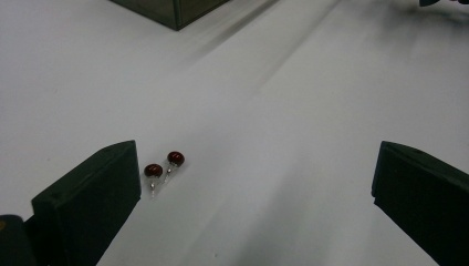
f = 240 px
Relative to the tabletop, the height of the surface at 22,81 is 0.0cm.
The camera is 15.2cm above the tabletop.
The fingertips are 5.7cm off the tabletop.
